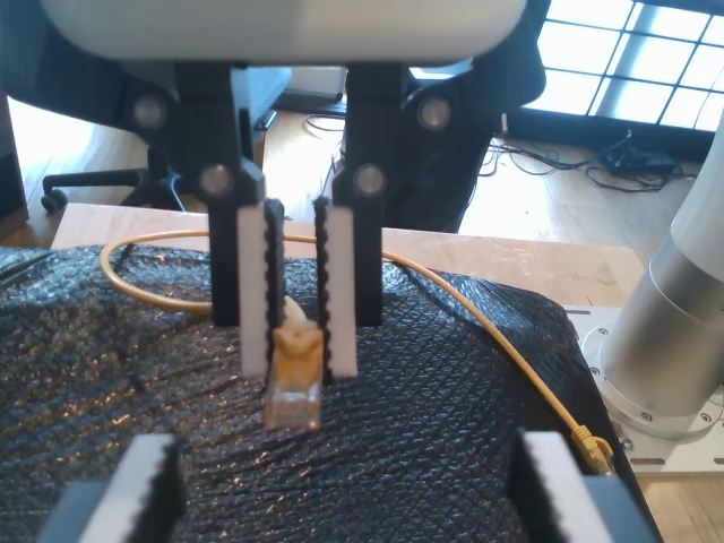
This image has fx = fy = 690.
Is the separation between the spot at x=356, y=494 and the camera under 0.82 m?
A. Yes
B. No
A
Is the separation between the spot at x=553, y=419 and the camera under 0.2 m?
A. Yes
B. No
B
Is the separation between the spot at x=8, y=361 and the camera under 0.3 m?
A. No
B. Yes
A
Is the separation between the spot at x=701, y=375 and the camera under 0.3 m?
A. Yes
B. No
B
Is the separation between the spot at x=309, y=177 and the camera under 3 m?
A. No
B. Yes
B
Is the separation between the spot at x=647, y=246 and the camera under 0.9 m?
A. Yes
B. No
B
